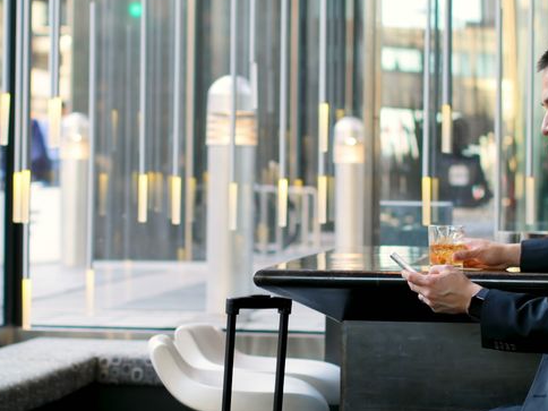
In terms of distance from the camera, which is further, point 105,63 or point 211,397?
point 105,63

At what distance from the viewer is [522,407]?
2.62 meters

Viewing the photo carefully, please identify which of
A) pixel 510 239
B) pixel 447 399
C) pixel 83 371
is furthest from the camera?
pixel 83 371

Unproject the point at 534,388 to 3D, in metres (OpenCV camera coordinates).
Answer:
(0.51, 0.36, 2.61)

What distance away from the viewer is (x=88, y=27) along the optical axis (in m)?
5.03

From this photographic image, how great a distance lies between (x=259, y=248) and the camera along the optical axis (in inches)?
194

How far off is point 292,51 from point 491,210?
934 millimetres

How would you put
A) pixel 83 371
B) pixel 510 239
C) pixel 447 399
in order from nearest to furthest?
pixel 447 399 < pixel 510 239 < pixel 83 371

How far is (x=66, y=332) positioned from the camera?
5147 mm

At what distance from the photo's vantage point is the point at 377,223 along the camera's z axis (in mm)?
4891

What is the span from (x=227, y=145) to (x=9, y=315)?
1.09 m

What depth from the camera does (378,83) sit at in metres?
4.90

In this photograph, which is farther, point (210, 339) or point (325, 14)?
point (325, 14)

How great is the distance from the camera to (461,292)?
254 cm

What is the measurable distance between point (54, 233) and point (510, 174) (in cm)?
173

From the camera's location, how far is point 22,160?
4.73 metres

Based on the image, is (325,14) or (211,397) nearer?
(211,397)

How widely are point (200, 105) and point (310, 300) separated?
7.05ft

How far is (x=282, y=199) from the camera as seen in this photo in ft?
16.0

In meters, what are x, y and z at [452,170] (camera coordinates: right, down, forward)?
(0.65, -0.13, 4.89)

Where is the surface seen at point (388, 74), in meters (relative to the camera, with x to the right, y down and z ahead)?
(0.42, -0.48, 4.89)

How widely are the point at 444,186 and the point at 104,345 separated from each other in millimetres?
1373

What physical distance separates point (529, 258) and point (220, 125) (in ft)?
6.82
